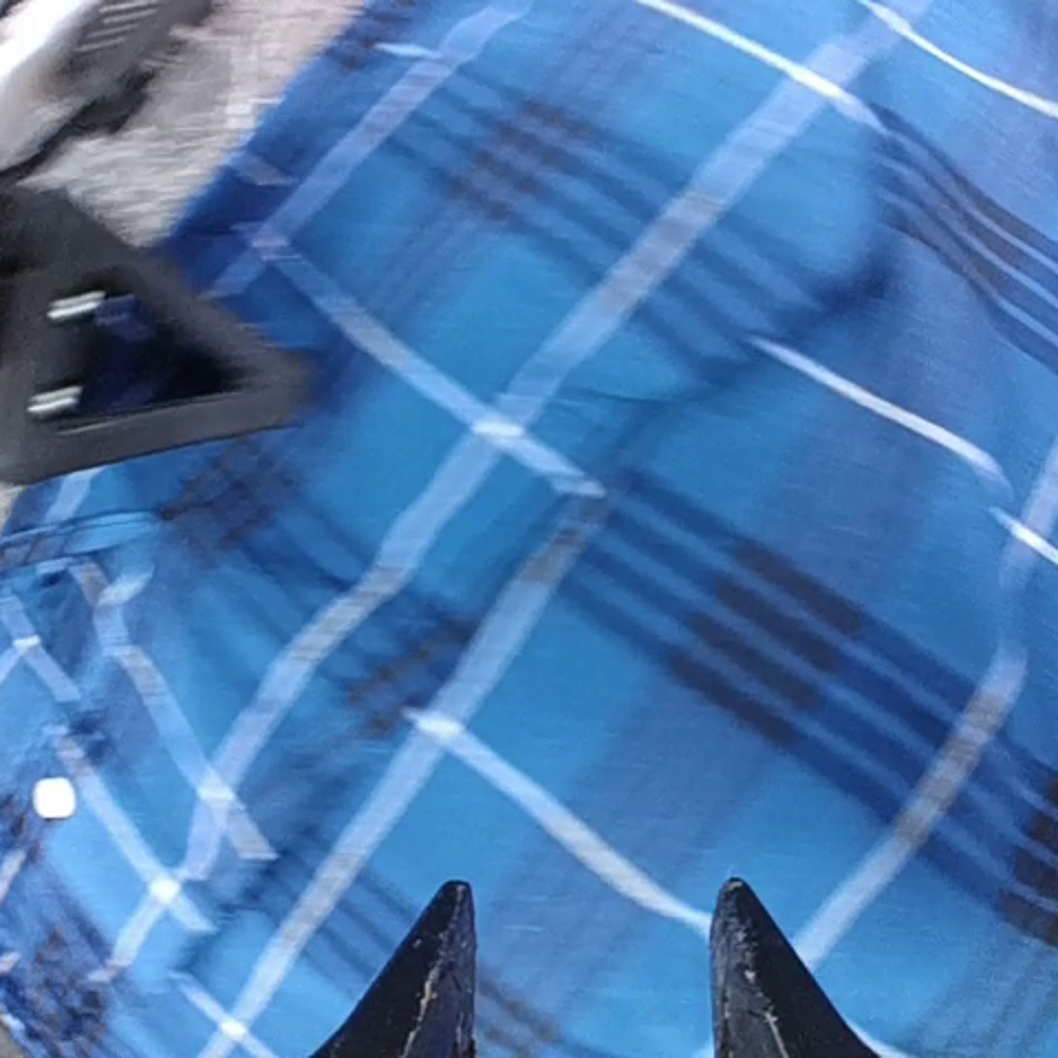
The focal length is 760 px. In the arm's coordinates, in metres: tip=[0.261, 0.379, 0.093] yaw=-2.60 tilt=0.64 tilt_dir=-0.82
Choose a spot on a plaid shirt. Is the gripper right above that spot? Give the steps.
Plaid shirt: pixel (787, 444)
Going straight down, the gripper lands at: (643, 815)
Error right in the picture ~ 0.035 m
Error up in the picture ~ 0.085 m
Picture right, in the arm's axes = (cos(yaw), sin(yaw)) = (cos(-2.60), sin(-2.60)) = (-0.857, -0.516)
Picture up, in the arm's axes = (-sin(yaw), cos(yaw)) = (0.516, -0.857)
Move = error right * picture right + error up * picture up = 0.035 * (-0.857, -0.516) + 0.085 * (0.516, -0.857) = (0.014, -0.091) m
New position = tip + move = (0.261, 0.379) + (0.014, -0.091) = (0.275, 0.288) m
Length of the move = sqrt(0.014**2 + (-0.091)**2) = 0.092 m
Lined up (within 0.02 m)? 0.092 >= 0.02, so no
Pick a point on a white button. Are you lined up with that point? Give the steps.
White button: pixel (56, 799)
Going straight down, the gripper lands at: (643, 815)
Error right in the picture ~ -0.191 m
Error up in the picture ~ -0.016 m (measured in the arm's xy plane; from this camera angle, the point appears above the landing spot)
Picture right, in the arm's axes = (cos(yaw), sin(yaw)) = (cos(-2.60), sin(-2.60)) = (-0.857, -0.516)
Picture up, in the arm's axes = (-sin(yaw), cos(yaw)) = (0.516, -0.857)
Move = error right * picture right + error up * picture up = -0.191 * (-0.857, -0.516) + (-0.016) * (0.516, -0.857) = (0.155, 0.112) m
New position = tip + move = (0.261, 0.379) + (0.155, 0.112) = (0.416, 0.491) m
Length of the move = sqrt(0.155**2 + 0.112**2) = 0.191 m
Lined up (within 0.02 m)? 0.191 >= 0.02, so no
